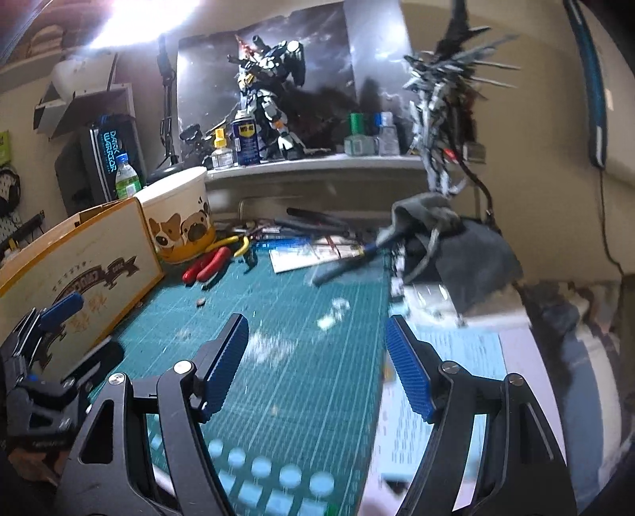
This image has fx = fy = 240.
From where the picture was taken, the surface at <227, 376> is about 0.082 m away.
Relative to the camera, the surface at <171, 220> sits at a depth of 0.370 m.
The segment joining the surface at <208, 434> and the surface at <171, 220> has a length of 0.345 m.
The surface at <248, 404> sits 0.179 m from the camera.
Seen from the camera, the surface at <162, 254> lies at a depth of 0.406 m.
Measured from the camera, the farther of the surface at <208, 434> and the surface at <217, 312> is the surface at <217, 312>.
The scene depth at the surface at <155, 202> is 0.338 m.
